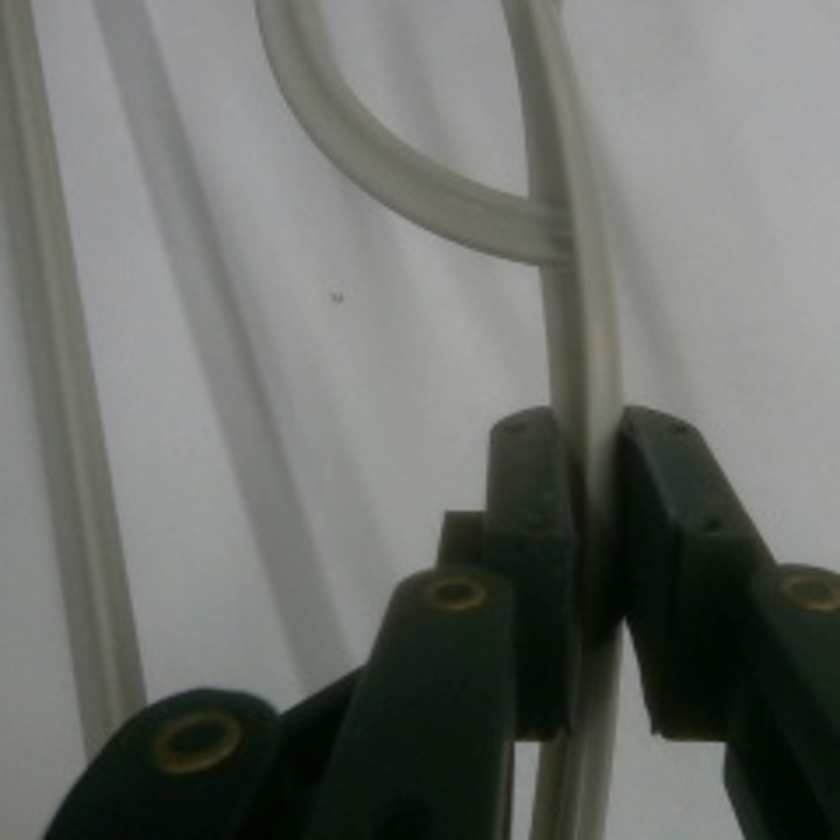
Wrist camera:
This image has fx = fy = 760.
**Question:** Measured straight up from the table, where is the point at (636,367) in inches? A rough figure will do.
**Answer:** approx. 0 inches

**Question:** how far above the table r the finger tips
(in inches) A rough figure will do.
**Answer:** approx. 3 inches

